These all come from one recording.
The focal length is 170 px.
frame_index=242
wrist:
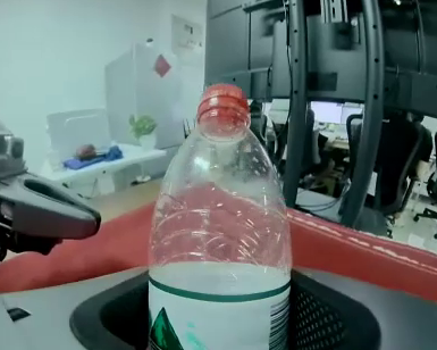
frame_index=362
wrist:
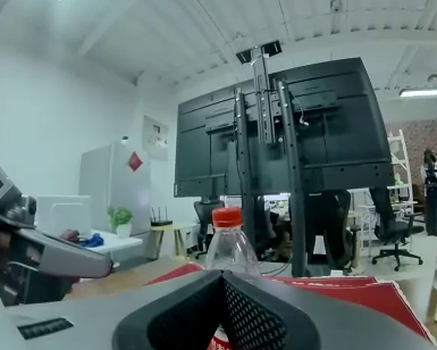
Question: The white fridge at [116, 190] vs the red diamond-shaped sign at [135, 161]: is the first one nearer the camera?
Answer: Yes

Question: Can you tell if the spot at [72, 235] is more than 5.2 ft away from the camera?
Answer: No

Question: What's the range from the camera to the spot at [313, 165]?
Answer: Roughly 2.4 ft

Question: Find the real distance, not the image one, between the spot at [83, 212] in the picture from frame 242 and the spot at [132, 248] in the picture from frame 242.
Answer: Roughly 0.5 ft

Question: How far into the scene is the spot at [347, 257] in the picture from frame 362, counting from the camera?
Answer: Roughly 3.9 ft

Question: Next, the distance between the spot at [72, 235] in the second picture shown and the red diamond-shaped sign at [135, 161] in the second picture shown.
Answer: Roughly 3.6 ft

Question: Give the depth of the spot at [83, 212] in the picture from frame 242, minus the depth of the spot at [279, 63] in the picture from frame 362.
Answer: -6.8 ft

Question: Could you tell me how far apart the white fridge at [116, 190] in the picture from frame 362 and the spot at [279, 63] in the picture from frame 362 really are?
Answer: Roughly 8.7 ft

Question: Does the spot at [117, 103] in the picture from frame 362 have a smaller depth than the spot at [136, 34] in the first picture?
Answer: No

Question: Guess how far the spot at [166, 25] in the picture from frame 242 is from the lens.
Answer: Roughly 5.4 ft

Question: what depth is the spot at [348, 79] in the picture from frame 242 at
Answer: Roughly 1.4 ft

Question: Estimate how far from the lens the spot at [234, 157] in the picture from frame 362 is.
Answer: Roughly 3.0 ft

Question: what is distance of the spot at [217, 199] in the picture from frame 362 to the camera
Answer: Roughly 9.1 ft

